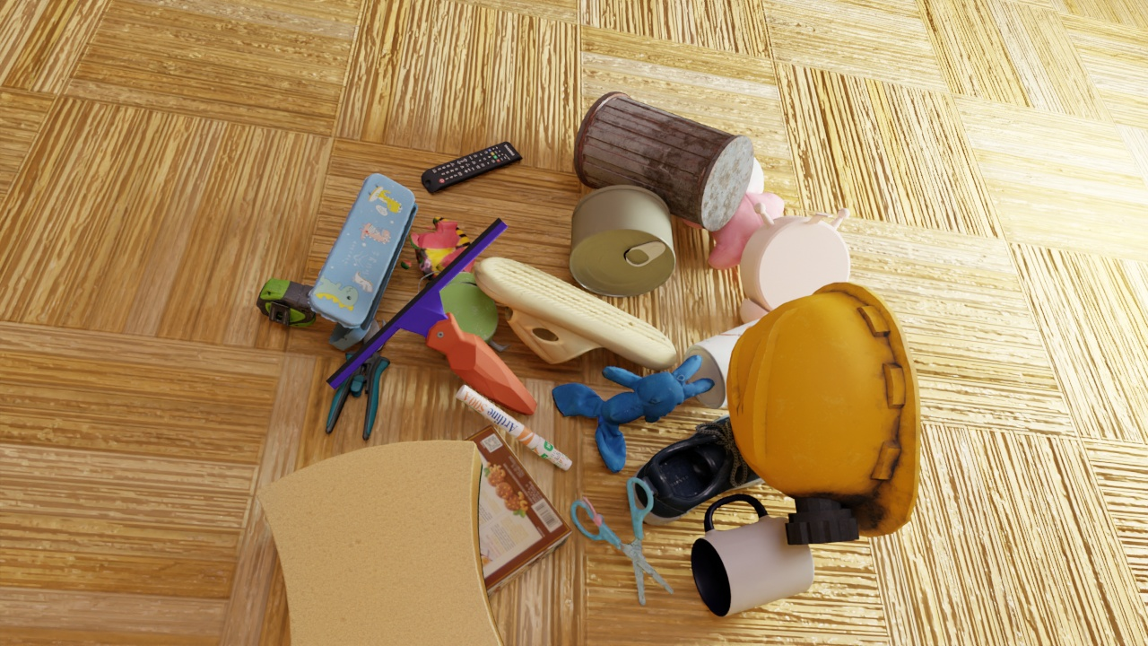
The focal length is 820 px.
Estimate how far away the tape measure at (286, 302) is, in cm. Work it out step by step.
Edges: (256, 302), (309, 302)
Real size parallel to the image plane: about 5.7 cm
Apparent size = 309 - 256 = 53 px
Distance = focal length * real size / apparent size = 820 * 5.7 / 53 = 88.2 cm
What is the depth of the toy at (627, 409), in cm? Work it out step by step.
Edges: (597, 444), (700, 357)
Real size parallel to the image plane: about 14.9 cm
Apparent size = sqrt((700 - 597)^2 + (444 - 357)^2) = 135 px
Distance = focal length * real size / apparent size = 820 * 14.9 / 135 = 90.5 cm
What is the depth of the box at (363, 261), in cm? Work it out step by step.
Edges: (406, 187), (329, 341)
Real size parallel to the image plane: about 19.5 cm
Apparent size = sqrt((406 - 329)^2 + (341 - 187)^2) = 172 px
Distance = focal length * real size / apparent size = 820 * 19.5 / 172 = 93.0 cm
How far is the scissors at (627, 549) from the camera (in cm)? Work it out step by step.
Edges: (627, 480), (672, 592)
Real size parallel to the image plane: about 12.1 cm
Apparent size = sqrt((672 - 627)^2 + (592 - 480)^2) = 121 px
Distance = focal length * real size / apparent size = 820 * 12.1 / 121 = 82.0 cm
